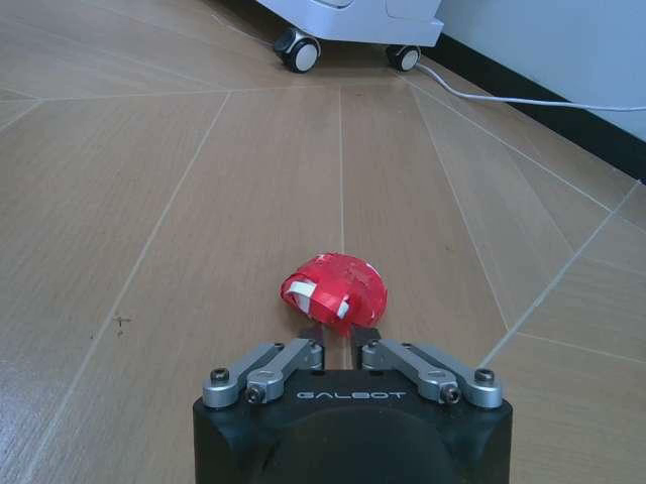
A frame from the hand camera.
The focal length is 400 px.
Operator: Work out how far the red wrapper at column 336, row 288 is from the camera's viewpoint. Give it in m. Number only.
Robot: 0.240
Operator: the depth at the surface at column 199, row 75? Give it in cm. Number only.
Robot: 49.1
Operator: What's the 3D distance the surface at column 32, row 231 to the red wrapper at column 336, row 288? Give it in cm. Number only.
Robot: 19.5
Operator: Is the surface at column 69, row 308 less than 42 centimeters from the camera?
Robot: Yes
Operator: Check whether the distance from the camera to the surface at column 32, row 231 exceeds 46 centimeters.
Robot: No
